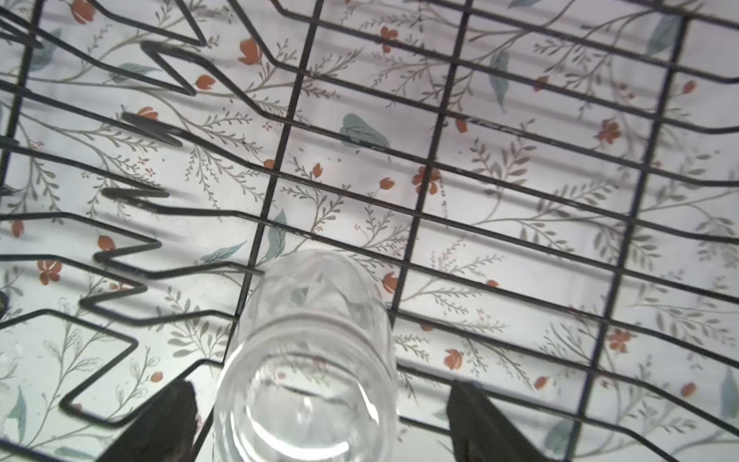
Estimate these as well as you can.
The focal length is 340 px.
From the spot at pixel (560, 453), how far is the spot at pixel (320, 335), in cm?
roughly 20.1 centimetres

Please report the distance between the lens and the spot at pixel (320, 335). Report lengths in cm.
roughly 10.3 centimetres

If you stretched a string from the spot at pixel (598, 186) straight to the spot at pixel (342, 212), how long would it be, in cm?
roughly 15.0 centimetres

Estimate depth: the spot at pixel (560, 453). Report lengths in cm.
roughly 22.8 centimetres

From the camera, how far is the spot at pixel (571, 291), in cm?
roughly 22.2 centimetres

the depth at the spot at pixel (282, 257), in cm?
roughly 20.1 centimetres

